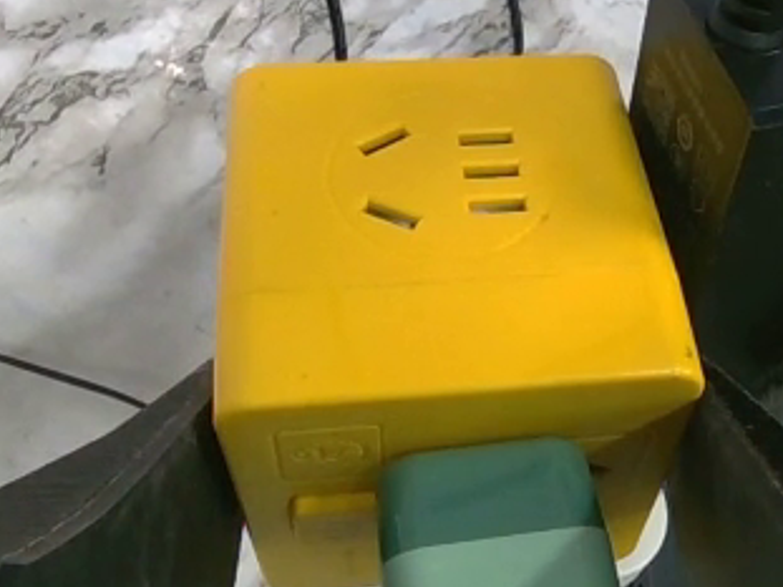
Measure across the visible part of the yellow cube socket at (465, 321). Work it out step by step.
Real size ≈ 5.7 cm
Opposite edges: (216, 332), (684, 312)
Size in pixels = sqrt((684 - 216)^2 + (332 - 312)^2) = 468 px
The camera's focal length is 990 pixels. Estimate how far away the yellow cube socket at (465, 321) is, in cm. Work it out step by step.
Distance from the camera = focal length * real size / size in pixels = 990 * 5.7 / 468 = 12.1 cm
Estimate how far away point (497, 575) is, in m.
0.11
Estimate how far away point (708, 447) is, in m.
0.12
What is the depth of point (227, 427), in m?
0.11
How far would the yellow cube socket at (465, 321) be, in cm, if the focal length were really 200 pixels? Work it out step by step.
Distance from the camera = focal length * real size / size in pixels = 200 * 5.7 / 468 = 2.4 cm
